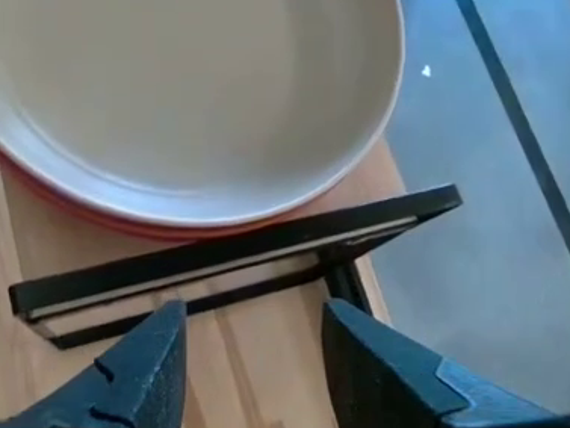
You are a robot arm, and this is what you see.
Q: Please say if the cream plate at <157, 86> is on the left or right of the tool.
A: left
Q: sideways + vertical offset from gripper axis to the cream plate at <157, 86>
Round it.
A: 3 cm left; 4 cm up
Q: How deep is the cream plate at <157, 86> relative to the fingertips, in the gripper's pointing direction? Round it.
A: approx. 13 cm
